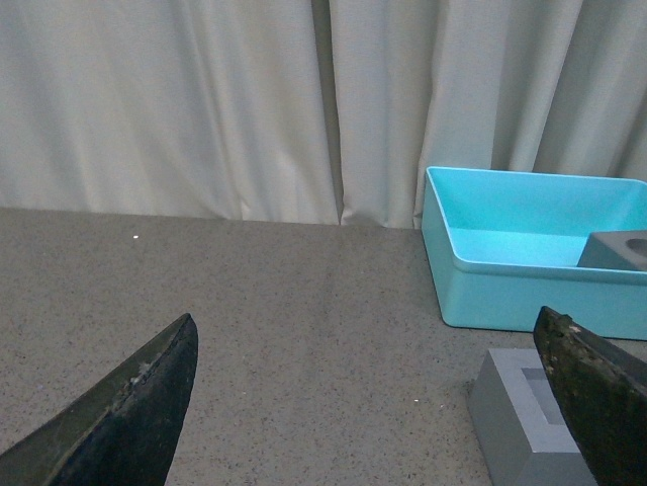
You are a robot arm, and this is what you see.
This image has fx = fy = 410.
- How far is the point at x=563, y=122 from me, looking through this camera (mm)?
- About 587 mm.
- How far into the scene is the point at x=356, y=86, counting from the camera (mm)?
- Looks like 521 mm.
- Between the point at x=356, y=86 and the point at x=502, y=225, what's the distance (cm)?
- Roughly 32.7 cm.
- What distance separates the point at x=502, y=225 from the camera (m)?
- I'd say 0.649 m.
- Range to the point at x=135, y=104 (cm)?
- Depth: 57.2 cm.
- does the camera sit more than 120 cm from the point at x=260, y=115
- no
